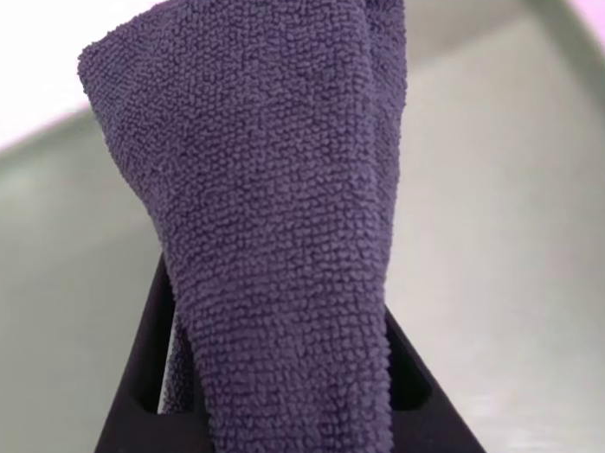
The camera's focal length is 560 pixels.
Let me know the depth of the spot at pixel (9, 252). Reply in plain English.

I'd estimate 20.9 cm.

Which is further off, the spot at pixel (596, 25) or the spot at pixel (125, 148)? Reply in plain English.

The spot at pixel (596, 25) lies farther out.

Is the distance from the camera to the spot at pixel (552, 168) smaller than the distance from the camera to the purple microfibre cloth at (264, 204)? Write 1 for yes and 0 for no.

0

